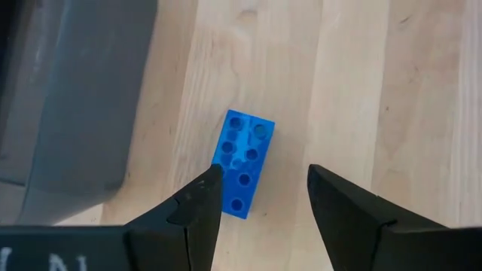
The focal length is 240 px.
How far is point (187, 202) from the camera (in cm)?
7.1
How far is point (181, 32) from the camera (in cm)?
18.6
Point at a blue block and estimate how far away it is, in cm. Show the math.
Pixel: (244, 162)
Edges: (223, 212), (252, 115)
Span in the image = sqrt((252 - 223)^2 + (212 - 115)^2) = 101 px
Real span: about 6.2 cm
Depth = focal length * real span / span in the image = 240 * 6.2 / 101 = 14.7 cm
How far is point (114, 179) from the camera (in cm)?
16.7
